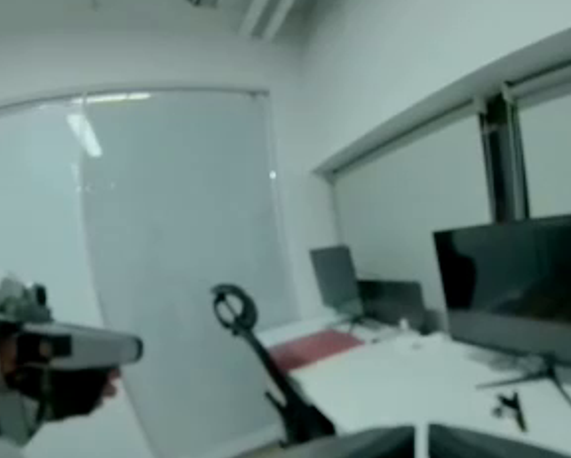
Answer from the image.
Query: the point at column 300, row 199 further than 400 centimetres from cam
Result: No
